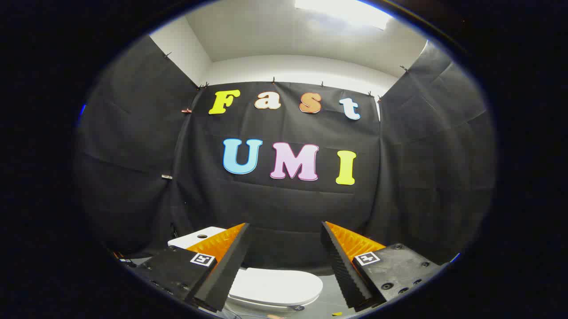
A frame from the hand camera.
- Which is more close to camera, the spot at pixel [384, 99] or the spot at pixel [358, 228]? Return JSON.
- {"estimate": "spot at pixel [358, 228]"}
- Is the spot at pixel [249, 99] more remote from the camera than the spot at pixel [246, 153]? Return JSON.
- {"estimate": true}
- For this image, is the camera closer to the spot at pixel [345, 201] or not, when compared with the spot at pixel [216, 101]? Return JSON.
- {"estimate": true}
- Estimate the true distance between the spot at pixel [216, 101] and the spot at pixel [384, 99]. Give it in cm. Return JSON.
- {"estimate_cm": 179.2}
- Could you estimate how far the spot at pixel [242, 141] is from the camera? Give it in cm. Return JSON.
- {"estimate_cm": 111.1}
- What is the distance between the spot at pixel [345, 201] and the spot at pixel [242, 141], measured point to point? Give it in cm. Return JSON.
- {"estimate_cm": 94.4}
- Give the 3D distance separating the spot at pixel [358, 228] and the spot at pixel [246, 153]. Give it in cm. Return JSON.
- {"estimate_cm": 108.4}
